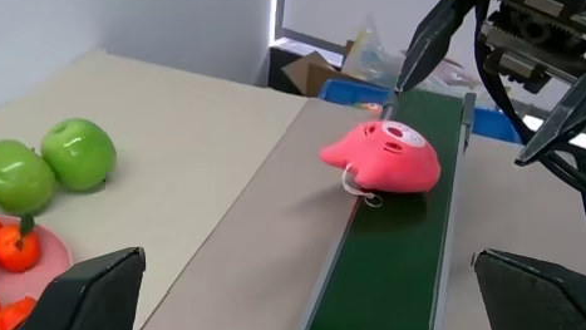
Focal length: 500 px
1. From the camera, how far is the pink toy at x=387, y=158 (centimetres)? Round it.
40 cm
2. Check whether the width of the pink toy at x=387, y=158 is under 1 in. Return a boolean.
false
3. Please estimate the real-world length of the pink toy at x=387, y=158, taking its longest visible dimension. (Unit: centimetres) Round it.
10 cm
